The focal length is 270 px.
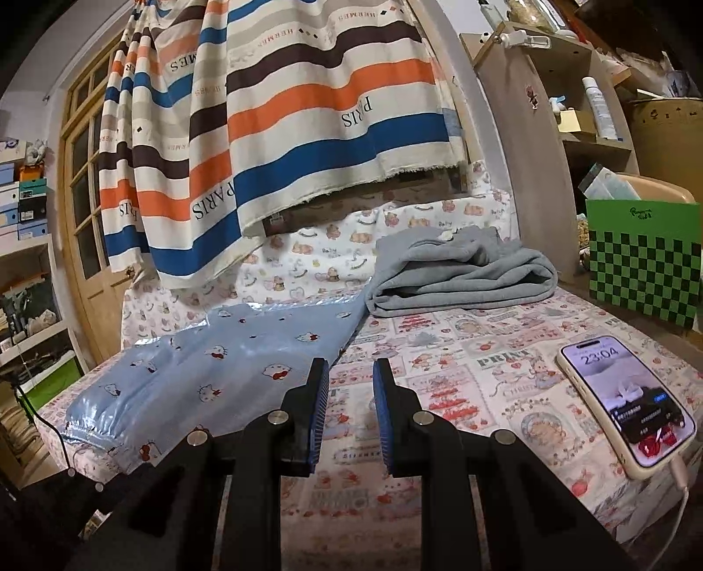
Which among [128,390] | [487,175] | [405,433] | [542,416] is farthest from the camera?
[487,175]

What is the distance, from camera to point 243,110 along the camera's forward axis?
44.0 cm

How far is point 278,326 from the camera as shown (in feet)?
1.277

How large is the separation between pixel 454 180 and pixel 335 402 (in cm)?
52.6

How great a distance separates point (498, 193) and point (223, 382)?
0.635 metres

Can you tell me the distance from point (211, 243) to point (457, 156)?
55.6 cm

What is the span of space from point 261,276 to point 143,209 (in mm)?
365

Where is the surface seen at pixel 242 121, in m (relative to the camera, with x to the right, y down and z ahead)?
(-0.231, -0.368, 0.444)

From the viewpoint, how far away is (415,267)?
352 mm

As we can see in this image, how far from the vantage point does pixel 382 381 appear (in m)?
0.103

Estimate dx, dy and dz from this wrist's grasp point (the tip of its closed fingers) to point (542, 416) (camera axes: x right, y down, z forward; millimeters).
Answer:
(127, 45, 6)

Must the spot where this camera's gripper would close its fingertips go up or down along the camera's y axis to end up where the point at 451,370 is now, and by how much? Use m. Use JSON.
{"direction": "down", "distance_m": 0.026}

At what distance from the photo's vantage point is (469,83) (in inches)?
17.74

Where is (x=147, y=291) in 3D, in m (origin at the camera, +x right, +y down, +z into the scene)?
(-0.625, -0.015, 0.651)

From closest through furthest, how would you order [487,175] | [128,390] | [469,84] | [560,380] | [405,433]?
[405,433], [560,380], [128,390], [469,84], [487,175]

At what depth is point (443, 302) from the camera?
337 mm

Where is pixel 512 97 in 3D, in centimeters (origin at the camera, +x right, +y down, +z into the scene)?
(31.4, -38.8, 34.8)

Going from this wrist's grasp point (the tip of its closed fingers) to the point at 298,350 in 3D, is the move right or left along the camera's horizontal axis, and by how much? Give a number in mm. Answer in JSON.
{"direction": "left", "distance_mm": 64}

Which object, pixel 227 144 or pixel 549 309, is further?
pixel 227 144

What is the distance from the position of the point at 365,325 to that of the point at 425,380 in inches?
6.16

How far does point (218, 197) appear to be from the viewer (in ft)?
1.749

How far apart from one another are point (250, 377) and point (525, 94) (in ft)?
2.033

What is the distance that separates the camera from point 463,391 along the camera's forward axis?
0.183m

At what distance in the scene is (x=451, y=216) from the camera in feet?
1.773

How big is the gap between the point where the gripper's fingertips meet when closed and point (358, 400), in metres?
0.087

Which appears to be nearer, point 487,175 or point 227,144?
point 227,144
